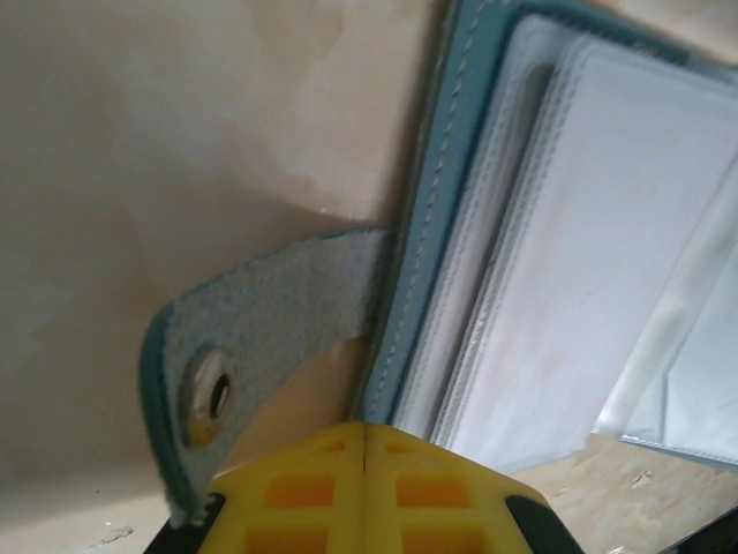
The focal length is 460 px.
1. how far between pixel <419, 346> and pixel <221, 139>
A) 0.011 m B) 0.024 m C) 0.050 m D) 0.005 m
C) 0.050 m
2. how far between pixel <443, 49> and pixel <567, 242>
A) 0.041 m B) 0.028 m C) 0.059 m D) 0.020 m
A) 0.041 m
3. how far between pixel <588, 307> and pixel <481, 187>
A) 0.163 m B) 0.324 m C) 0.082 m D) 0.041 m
D) 0.041 m
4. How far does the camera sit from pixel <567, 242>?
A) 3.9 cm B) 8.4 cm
B) 8.4 cm
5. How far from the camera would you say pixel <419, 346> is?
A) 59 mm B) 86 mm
B) 86 mm
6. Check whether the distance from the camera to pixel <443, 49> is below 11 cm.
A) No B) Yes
B) Yes
